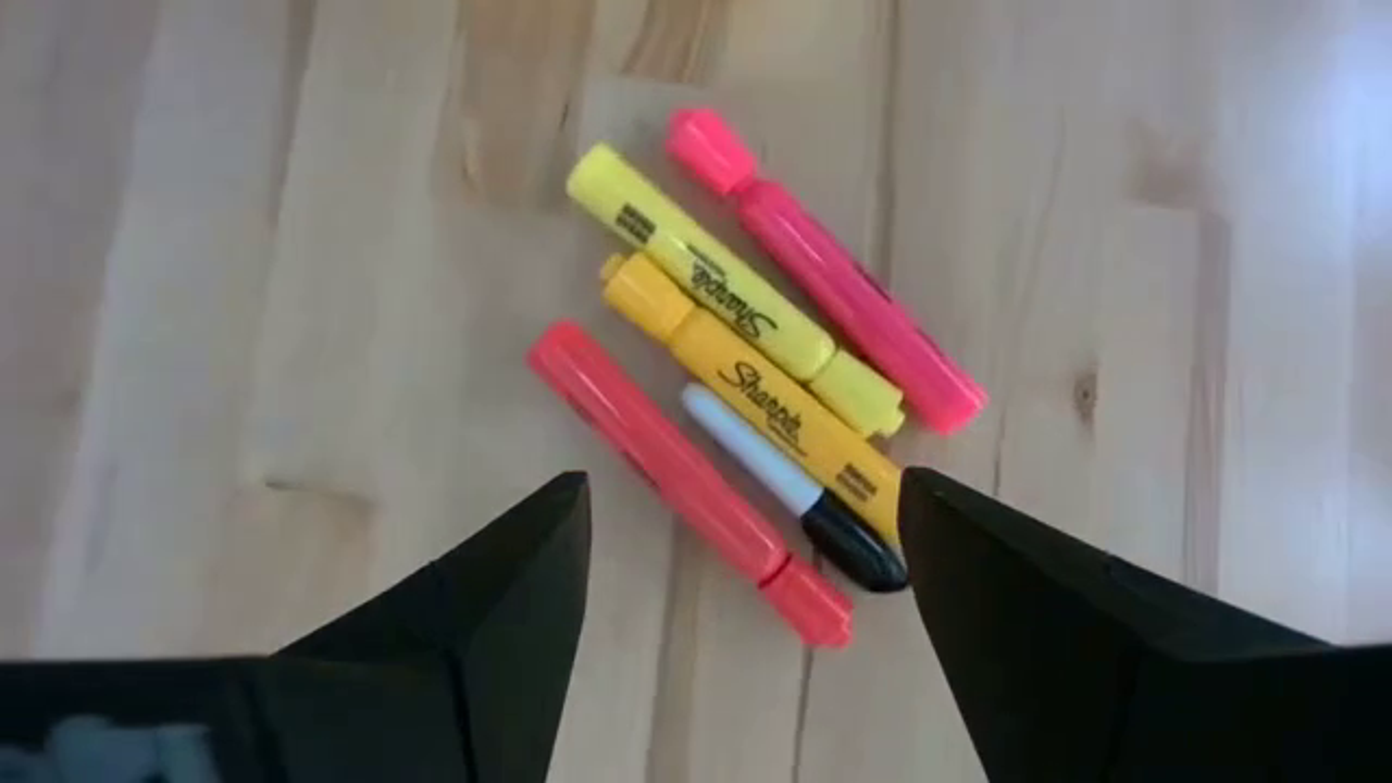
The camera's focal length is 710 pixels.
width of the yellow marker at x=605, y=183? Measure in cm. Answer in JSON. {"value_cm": 1.6}
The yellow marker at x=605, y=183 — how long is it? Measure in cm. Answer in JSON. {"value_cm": 12.1}
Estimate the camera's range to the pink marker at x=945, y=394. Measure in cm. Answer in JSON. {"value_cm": 20.7}
